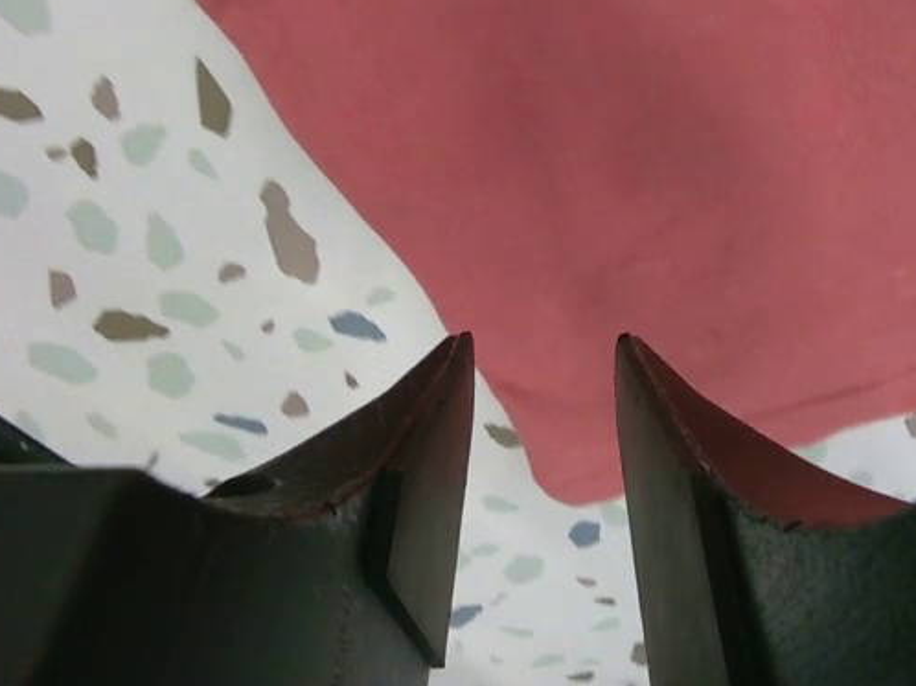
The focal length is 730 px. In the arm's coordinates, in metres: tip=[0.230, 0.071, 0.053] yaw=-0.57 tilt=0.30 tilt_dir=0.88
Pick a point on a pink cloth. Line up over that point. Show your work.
Pink cloth: pixel (747, 89)
Where the gripper would land: (536, 230)
Offset right in the image ≈ 0.050 m
Offset up in the image ≈ 0.039 m
Image right, in the arm's axes = (cos(yaw), sin(yaw)) = (cos(-0.57), sin(-0.57)) = (0.842, -0.540)
Image up, in the arm's axes = (-sin(yaw), cos(yaw)) = (0.540, 0.842)
Move = offset right × image right + offset up × image up = 0.050 × (0.842, -0.540) + 0.039 × (0.540, 0.842) = (0.063, 0.006) m
Goal = tip + move = (0.230, 0.071) + (0.063, 0.006) = (0.293, 0.077) m
Distance to move = √(0.063² + 0.006²) = 0.063 m
Lined up already (within 0.02 m)? 0.063 ≥ 0.02, so no
